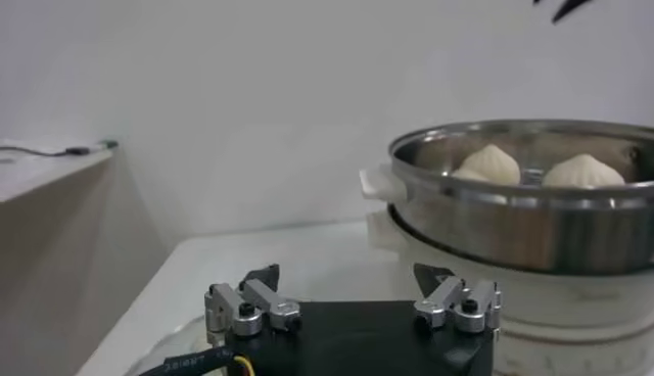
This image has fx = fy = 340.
how far away is the spot at column 333, row 243 from the camera in this shot
Use cm. Answer in JSON.
Answer: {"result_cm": 64.3}
Distance from camera to the spot at column 414, row 116: does it exceed 40 centimetres? Answer in JSON.
Answer: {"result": true}
What depth does the camera see the spot at column 113, row 110 at, in cm? Answer in JSON.
Answer: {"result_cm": 63.7}
Which is nearer in depth, the spot at column 358, row 308 or the spot at column 20, row 174? Answer in JSON.
Answer: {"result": "spot at column 358, row 308"}
Give me the depth of the spot at column 414, row 86. Use cm. Answer in JSON.
Answer: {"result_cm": 64.5}
what depth is the spot at column 0, row 169 at
Use cm. Answer in JSON.
Answer: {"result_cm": 54.4}
Find the real distance, not the image one, between the spot at column 20, row 174 and the spot at column 414, row 86. Use cm. Answer in JSON.
Answer: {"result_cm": 66.7}
